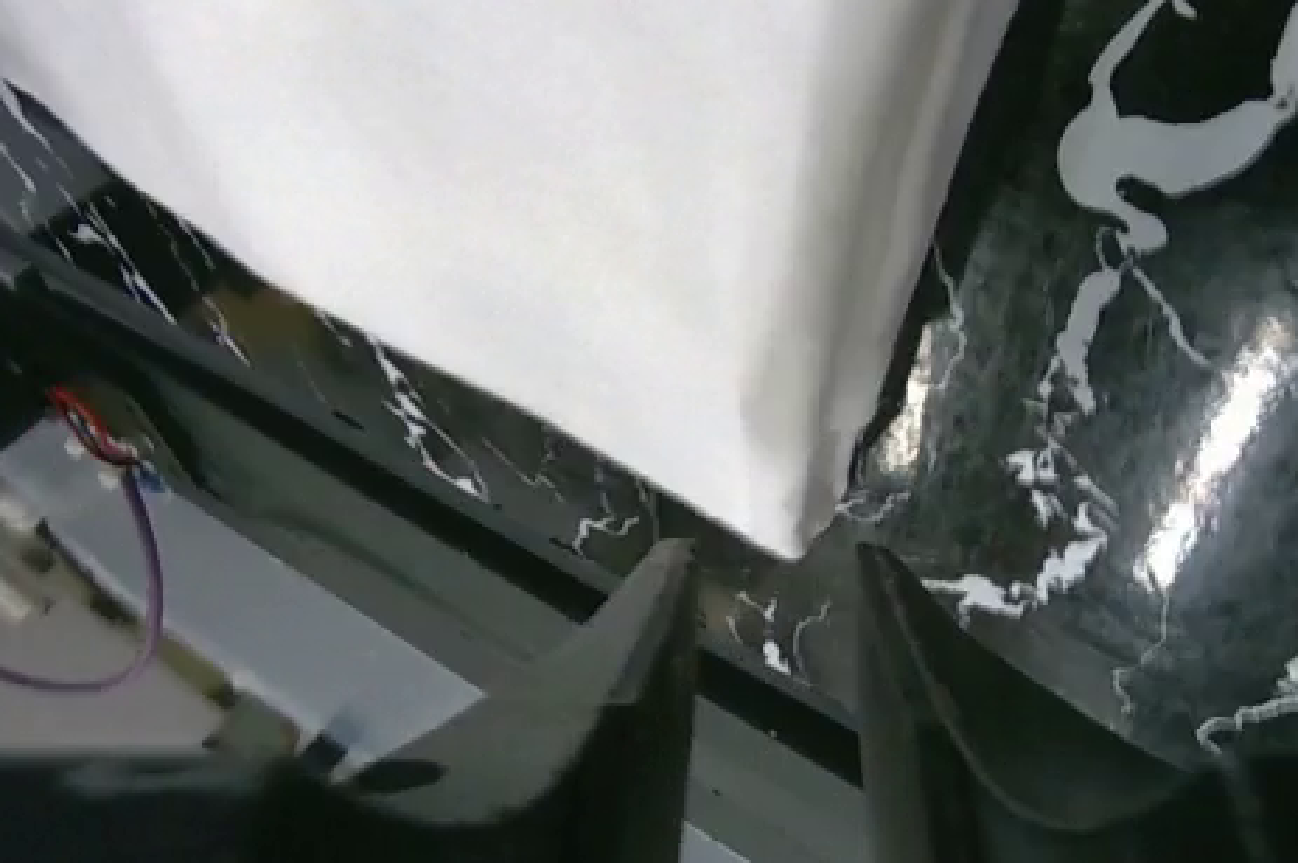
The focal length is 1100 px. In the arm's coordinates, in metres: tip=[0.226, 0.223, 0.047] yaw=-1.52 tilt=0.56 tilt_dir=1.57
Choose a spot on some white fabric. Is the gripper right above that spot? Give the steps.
White fabric: at (564, 63)
Spot straight below the gripper: (875, 432)
Offset right in the picture ≈ -0.034 m
Offset up in the picture ≈ 0.060 m
Picture right, in the arm's axes = (cos(yaw), sin(yaw)) = (cos(-1.52), sin(-1.52)) = (0.051, -0.999)
Picture up, in the arm's axes = (-sin(yaw), cos(yaw)) = (0.999, 0.051)
Move = offset right * picture right + offset up * picture up = -0.034 * (0.051, -0.999) + 0.060 * (0.999, 0.051) = (0.058, 0.037) m
Target = tip + move = (0.226, 0.223) + (0.058, 0.037) = (0.284, 0.260) m
Length of the move = sqrt(0.058^2 + 0.037^2) = 0.069 m
Lined up (within 0.02 m)? 0.069 >= 0.02, so no
